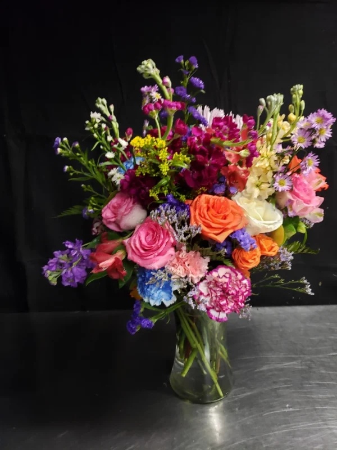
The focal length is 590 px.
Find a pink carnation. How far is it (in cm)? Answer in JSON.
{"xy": [223, 292], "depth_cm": 77.8}
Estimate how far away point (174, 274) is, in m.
0.785
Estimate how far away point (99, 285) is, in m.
1.250
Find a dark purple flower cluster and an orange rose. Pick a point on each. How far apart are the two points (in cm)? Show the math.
Dark purple flower cluster: pixel (69, 265), depth ≈ 87.1 cm
Orange rose: pixel (216, 216), depth ≈ 77.6 cm
Difference in the image plane ≈ 22.1 cm
Depth difference = 87.1 - 77.6 = 9.5 cm
Straight-line distance = √(difference in the image plane² + depth difference²) = √(22.1² + 9.5²) = 24.1 cm
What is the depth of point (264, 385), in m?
1.014
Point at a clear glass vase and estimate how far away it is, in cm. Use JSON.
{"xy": [200, 358], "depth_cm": 92.9}
